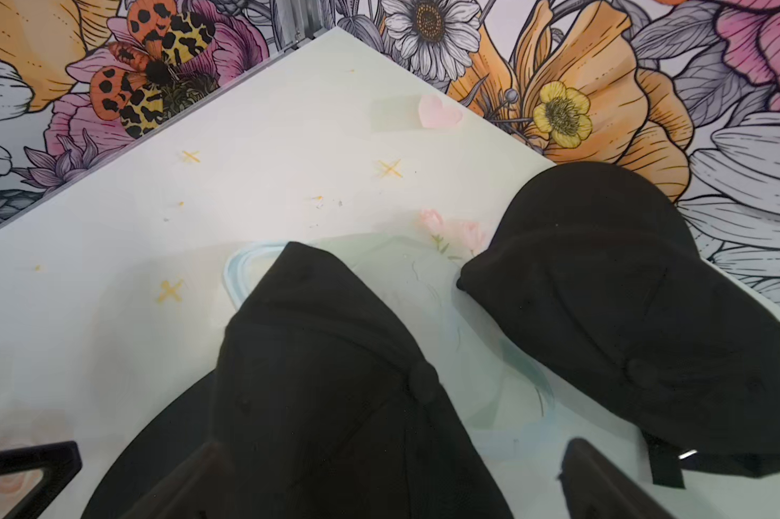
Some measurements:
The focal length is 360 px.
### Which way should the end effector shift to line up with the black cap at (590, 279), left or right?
Right

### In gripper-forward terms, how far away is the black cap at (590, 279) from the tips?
5.1 inches

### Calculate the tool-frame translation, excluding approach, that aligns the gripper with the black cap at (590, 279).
Right: 4.8 inches, down: 1.1 inches

